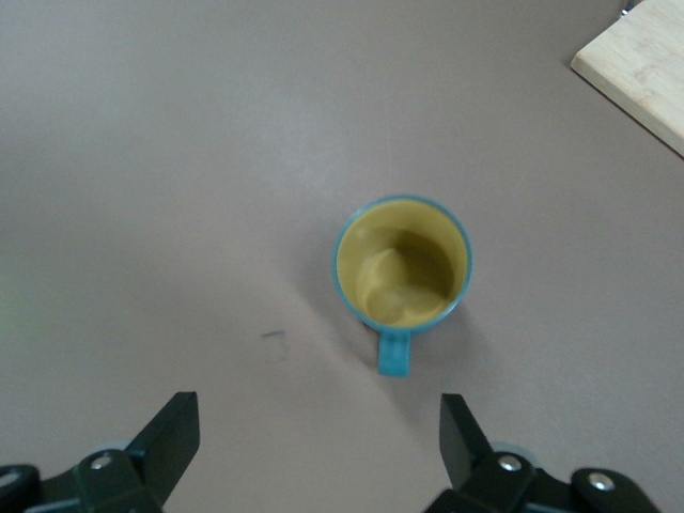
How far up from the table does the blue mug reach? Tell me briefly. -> It's 3.6 in tall.
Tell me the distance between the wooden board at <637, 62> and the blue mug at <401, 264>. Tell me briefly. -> Around 10.3 in, point to point.
